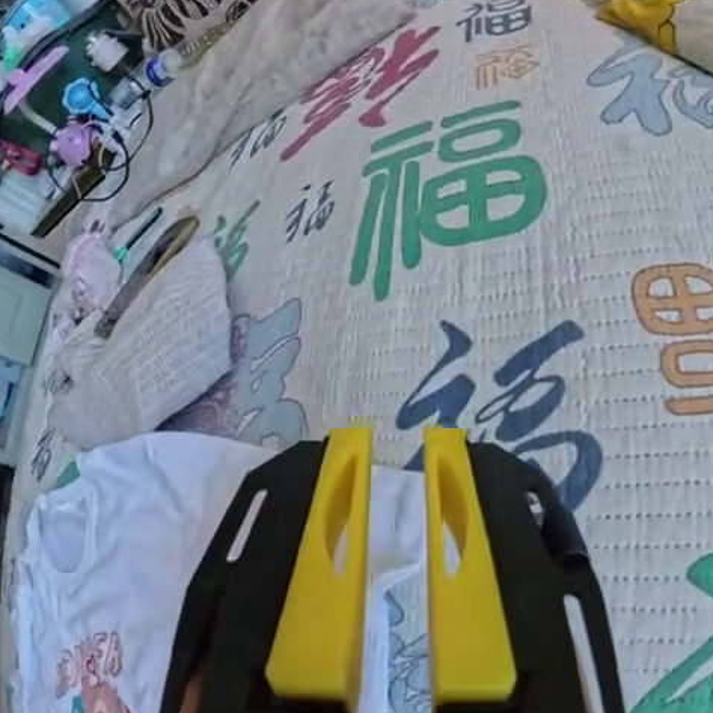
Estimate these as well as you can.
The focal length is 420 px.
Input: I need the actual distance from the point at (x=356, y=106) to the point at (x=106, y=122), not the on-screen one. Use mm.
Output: 676 mm
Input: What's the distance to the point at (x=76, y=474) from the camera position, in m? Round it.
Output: 0.42 m
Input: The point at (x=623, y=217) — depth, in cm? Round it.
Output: 19 cm
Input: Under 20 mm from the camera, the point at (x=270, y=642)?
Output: no
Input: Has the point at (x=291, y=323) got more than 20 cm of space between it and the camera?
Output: yes
